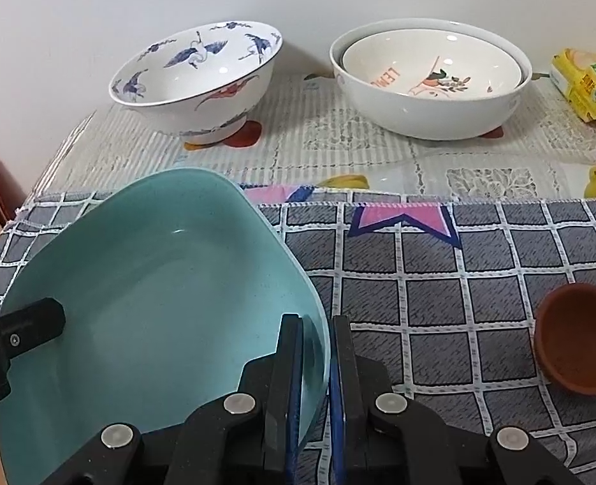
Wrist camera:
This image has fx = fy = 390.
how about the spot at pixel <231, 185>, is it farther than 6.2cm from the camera Yep
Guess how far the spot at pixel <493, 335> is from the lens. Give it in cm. Approximately 21.8cm.
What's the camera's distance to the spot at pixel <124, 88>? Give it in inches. 14.1in from the camera.
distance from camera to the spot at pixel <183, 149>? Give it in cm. I'd estimate 38.9cm.
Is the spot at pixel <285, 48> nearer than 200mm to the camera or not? Nope
